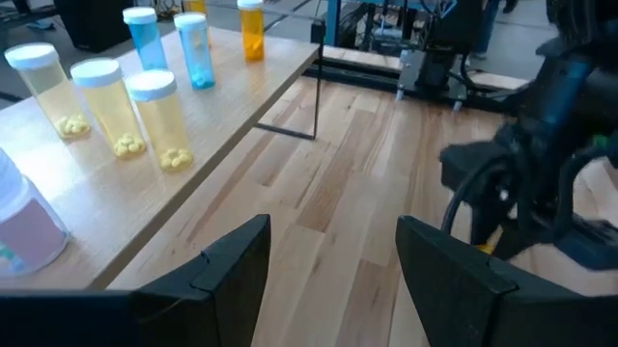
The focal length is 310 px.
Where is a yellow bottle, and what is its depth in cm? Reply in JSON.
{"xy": [151, 85], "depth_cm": 17.6}
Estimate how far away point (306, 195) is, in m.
0.40
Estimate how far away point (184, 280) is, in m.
0.06
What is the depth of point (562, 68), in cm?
21.6
